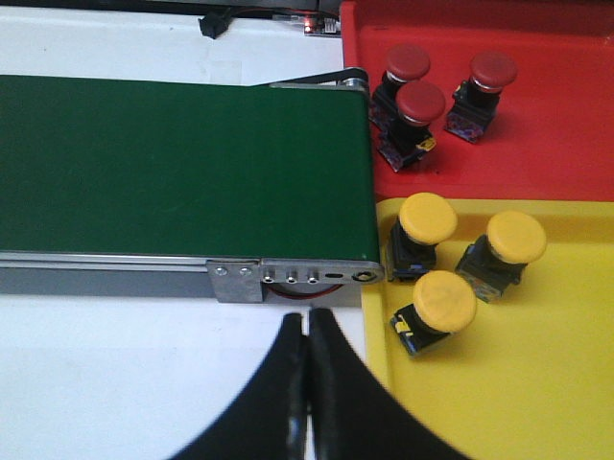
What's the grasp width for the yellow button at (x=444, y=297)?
Around 3.6 cm, I'd say.
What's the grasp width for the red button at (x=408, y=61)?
Around 3.4 cm, I'd say.
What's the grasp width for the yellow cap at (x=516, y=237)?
Around 3.6 cm, I'd say.
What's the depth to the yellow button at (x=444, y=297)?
Around 28.2 cm.
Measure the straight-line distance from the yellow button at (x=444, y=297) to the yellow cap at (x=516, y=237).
Straight line: 6.6 cm.
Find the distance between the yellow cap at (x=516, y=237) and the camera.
It's 30.3 cm away.
